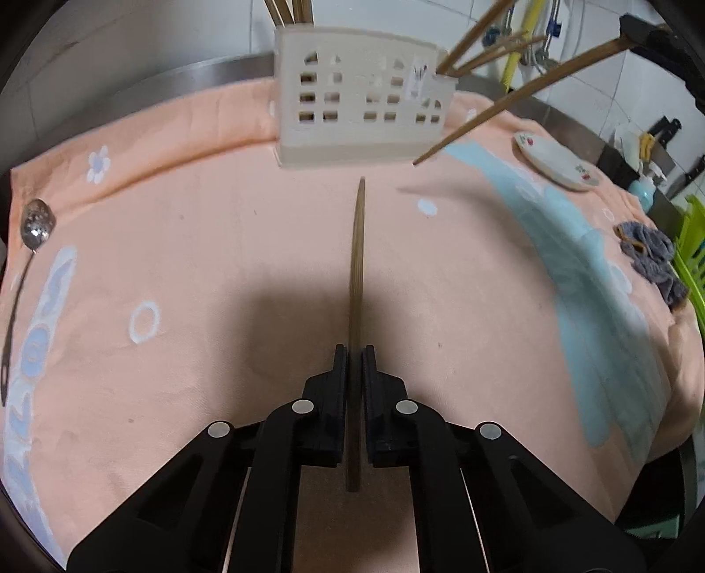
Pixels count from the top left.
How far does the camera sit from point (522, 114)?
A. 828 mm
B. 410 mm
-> B
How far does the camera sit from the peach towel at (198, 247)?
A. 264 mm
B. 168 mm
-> B
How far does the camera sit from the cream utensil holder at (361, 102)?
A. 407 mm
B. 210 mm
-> B
